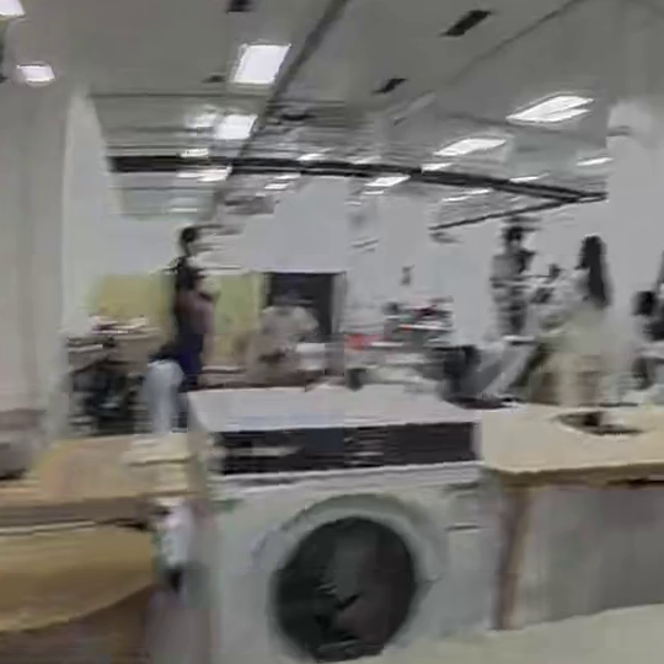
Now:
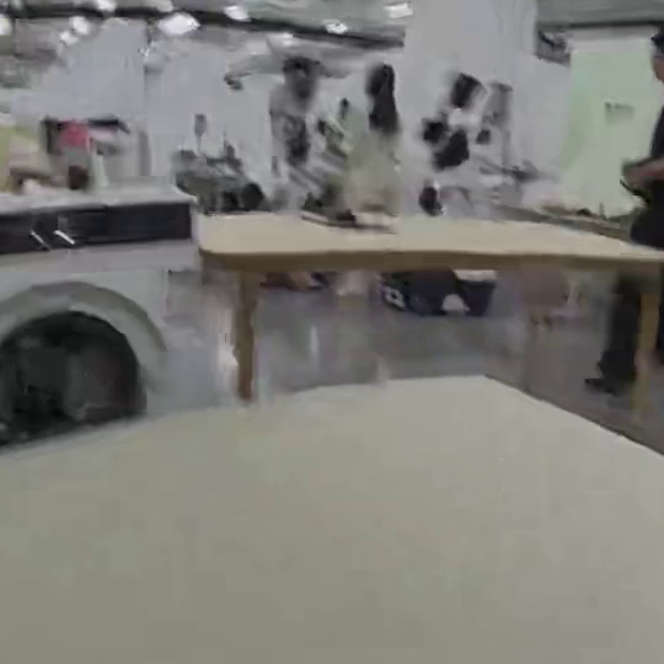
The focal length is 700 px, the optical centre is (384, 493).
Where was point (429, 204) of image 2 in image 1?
[643, 373]
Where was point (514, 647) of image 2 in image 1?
out of view
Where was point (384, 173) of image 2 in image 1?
[597, 341]
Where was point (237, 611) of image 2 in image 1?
out of view
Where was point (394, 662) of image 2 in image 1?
out of view
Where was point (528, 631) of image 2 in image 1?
out of view
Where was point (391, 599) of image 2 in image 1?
out of view
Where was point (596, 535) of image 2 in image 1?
out of view
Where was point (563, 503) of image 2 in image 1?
out of view
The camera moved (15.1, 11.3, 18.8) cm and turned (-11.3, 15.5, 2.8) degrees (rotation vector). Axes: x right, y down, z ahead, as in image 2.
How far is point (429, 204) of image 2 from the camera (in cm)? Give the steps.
Same point in image 1: (643, 373)
Lens distortion: too large to triangulate
Depth by eye ~ 421.8 cm
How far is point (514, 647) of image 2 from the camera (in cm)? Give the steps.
Same point in image 1: out of view, so can't triangulate
Depth by eye ~ 54.2 cm
